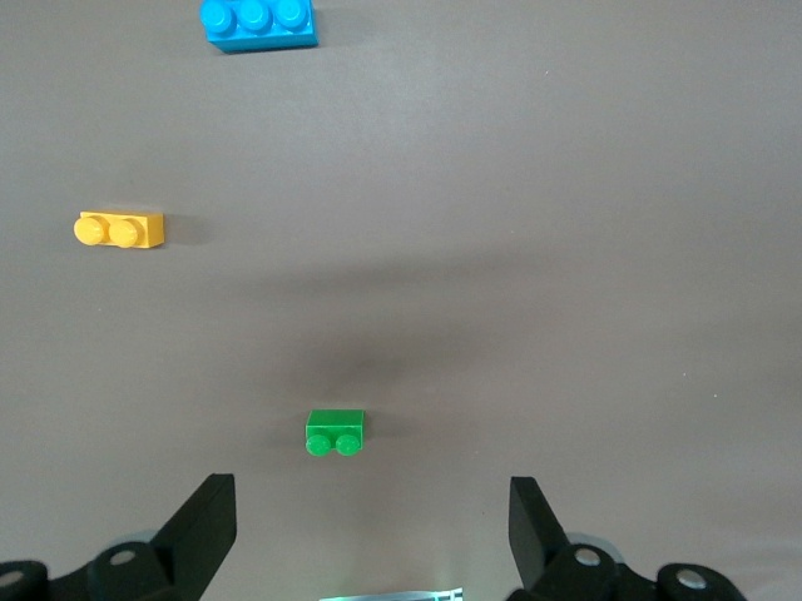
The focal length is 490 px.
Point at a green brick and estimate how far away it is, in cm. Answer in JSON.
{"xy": [336, 433], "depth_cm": 54.7}
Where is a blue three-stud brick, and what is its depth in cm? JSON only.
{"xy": [260, 20], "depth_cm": 41.3}
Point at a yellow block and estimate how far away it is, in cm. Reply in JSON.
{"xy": [120, 231], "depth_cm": 45.4}
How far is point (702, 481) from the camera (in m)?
0.626
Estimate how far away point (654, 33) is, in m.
0.478
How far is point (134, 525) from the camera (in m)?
0.603
